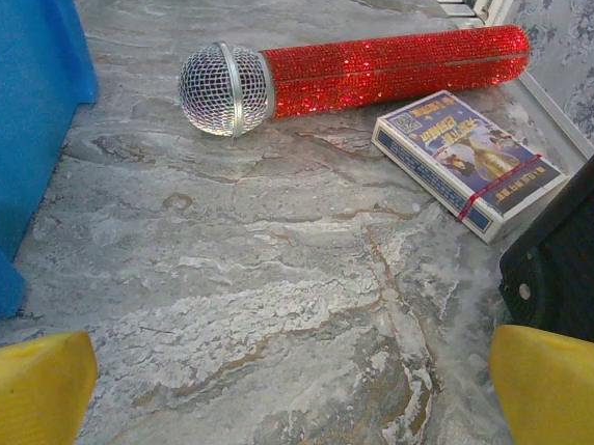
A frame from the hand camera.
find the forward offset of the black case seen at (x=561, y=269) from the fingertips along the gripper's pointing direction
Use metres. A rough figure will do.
0.04
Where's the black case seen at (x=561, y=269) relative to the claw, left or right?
right
